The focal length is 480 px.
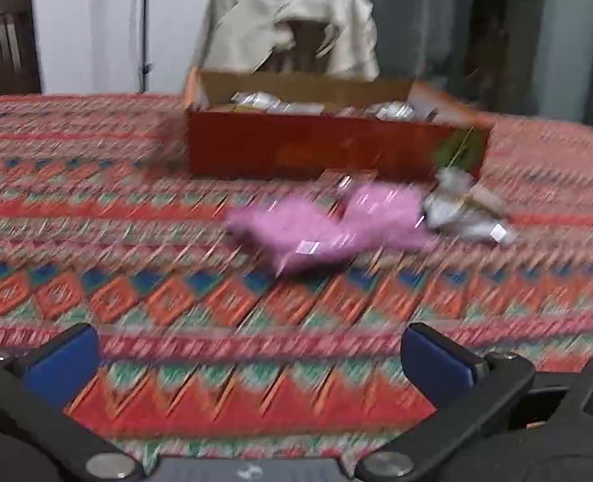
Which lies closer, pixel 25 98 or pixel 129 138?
pixel 129 138

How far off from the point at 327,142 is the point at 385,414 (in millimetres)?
302

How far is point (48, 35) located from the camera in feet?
4.22

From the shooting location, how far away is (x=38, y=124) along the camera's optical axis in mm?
571

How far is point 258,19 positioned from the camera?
1.31 m

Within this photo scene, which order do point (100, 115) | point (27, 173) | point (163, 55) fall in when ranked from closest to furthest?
point (27, 173) → point (100, 115) → point (163, 55)

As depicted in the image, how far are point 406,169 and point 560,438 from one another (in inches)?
17.80

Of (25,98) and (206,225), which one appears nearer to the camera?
(206,225)

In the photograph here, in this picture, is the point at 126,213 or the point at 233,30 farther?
the point at 233,30

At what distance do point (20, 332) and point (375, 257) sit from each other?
0.25 meters

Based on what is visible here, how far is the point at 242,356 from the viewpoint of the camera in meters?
0.25

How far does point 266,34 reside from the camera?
1328 mm

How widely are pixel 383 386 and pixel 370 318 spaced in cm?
5.9

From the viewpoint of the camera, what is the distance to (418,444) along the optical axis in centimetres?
6.9

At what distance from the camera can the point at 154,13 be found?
1775 mm

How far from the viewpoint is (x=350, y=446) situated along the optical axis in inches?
8.01

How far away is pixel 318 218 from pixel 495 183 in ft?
0.94

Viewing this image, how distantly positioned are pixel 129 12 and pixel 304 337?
6.385 feet

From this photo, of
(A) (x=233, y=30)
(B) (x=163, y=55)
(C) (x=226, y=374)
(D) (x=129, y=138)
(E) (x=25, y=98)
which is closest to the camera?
(C) (x=226, y=374)

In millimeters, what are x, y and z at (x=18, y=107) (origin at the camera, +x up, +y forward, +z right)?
(212, 649, -444)

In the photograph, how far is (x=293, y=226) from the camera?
1.121ft

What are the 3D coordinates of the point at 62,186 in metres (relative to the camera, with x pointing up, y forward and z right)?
(0.049, 0.407, -0.219)

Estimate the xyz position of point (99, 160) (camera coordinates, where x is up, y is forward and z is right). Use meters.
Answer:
(0.084, 0.470, -0.209)
